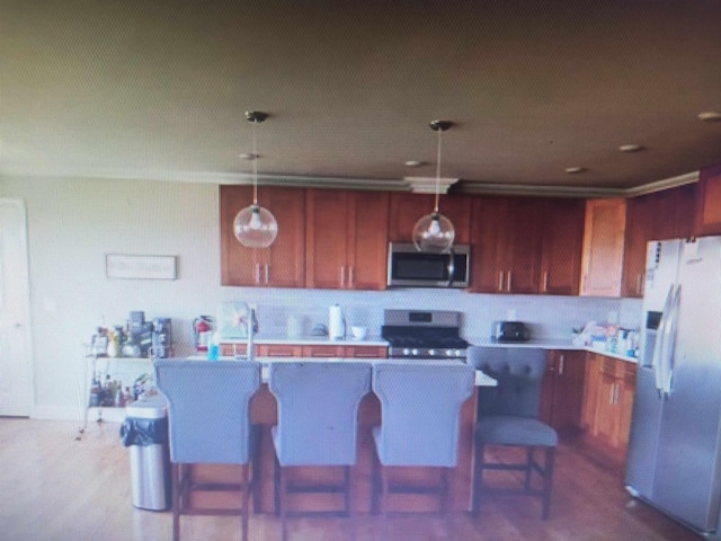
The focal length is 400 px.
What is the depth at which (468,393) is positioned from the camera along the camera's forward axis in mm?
2068

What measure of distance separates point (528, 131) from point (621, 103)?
52 centimetres

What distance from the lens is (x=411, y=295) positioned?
418cm

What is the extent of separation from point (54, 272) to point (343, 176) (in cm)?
294

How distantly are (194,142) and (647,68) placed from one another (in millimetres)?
2532

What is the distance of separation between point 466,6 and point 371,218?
2704 millimetres

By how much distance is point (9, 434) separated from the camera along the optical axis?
3.54 m

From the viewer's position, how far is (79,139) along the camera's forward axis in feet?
9.04

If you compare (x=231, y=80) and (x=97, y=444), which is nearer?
(x=231, y=80)

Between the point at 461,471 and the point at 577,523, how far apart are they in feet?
2.51

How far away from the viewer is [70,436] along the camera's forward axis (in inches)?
139

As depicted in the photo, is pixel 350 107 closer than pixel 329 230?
Yes

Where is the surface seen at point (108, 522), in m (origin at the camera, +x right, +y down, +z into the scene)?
(-1.47, 1.47, 2.35)

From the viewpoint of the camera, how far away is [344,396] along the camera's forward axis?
205cm

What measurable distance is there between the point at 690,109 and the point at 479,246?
2156mm

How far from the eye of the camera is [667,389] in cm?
254

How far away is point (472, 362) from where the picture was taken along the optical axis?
2.73 metres

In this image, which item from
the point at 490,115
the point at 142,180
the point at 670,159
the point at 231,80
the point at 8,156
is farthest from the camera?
the point at 142,180

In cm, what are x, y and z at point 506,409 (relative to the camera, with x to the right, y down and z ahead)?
(99, 94, 273)

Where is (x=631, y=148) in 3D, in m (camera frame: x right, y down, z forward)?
(1.73, -0.78, 2.57)

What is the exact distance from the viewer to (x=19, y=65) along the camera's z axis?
64.6 inches

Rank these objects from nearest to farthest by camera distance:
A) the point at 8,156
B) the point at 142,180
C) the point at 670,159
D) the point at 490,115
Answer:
the point at 490,115, the point at 670,159, the point at 8,156, the point at 142,180

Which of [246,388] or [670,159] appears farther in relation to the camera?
[670,159]
